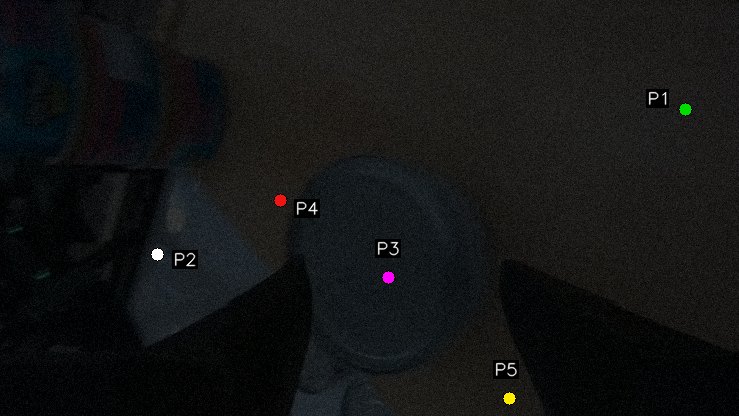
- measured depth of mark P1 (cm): 11
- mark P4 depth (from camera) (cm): 22
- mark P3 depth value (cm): 13
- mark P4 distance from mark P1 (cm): 19
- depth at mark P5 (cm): 15
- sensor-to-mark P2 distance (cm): 64
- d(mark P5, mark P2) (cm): 65
